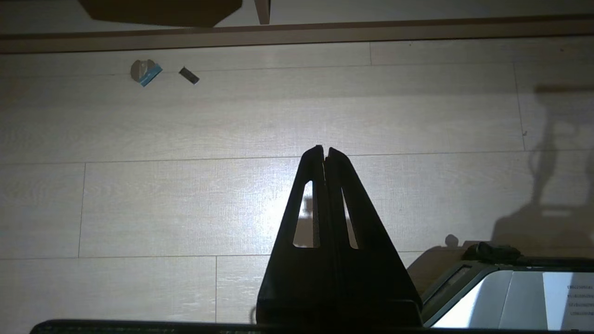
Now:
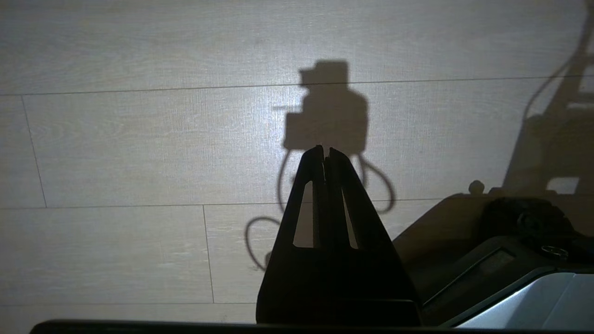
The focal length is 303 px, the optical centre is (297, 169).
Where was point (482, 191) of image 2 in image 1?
[457, 244]
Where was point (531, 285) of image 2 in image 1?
[481, 282]
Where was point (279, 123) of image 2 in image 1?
[285, 186]
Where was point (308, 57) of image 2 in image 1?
[308, 137]
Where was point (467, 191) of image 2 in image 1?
[444, 244]
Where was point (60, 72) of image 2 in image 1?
[119, 146]
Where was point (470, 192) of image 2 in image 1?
[447, 245]
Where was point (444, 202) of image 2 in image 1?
[426, 254]
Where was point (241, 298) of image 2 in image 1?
out of view
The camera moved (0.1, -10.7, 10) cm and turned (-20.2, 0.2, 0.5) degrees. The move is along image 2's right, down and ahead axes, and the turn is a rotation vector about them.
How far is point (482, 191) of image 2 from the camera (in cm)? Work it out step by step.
In image 1: (457, 244)
Lens distortion: small
Corrected for the turn = (457, 244) rotated by (20.2, -0.2, -0.5) degrees = (452, 134)
Parallax in y = 134 - 191 = -57 px
Pixels from centre = 134 - 169 = -35 px
Depth = (focal length * move down - pixels from centre * move ahead) / parallax = (303 * (-10.7) - (-35) * 10) / (-57) = (-3242.1 - (-350)) / (-57) = -2892.1 / (-57) = 50.7 cm
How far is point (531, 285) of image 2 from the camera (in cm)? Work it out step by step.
In image 1: (481, 282)
Lens distortion: small
Corrected for the turn = (481, 282) rotated by (20.2, -0.2, -0.5) degrees = (469, 169)
Parallax in y = 169 - 285 = -116 px
Pixels from centre = 169 - 169 = 0 px
Depth = (focal length * move down - pixels from centre * move ahead) / parallax = (303 * (-10.7) - 0 * 10) / (-116) = (-3242.1 - 0) / (-116) = -3242.1 / (-116) = 27.9 cm
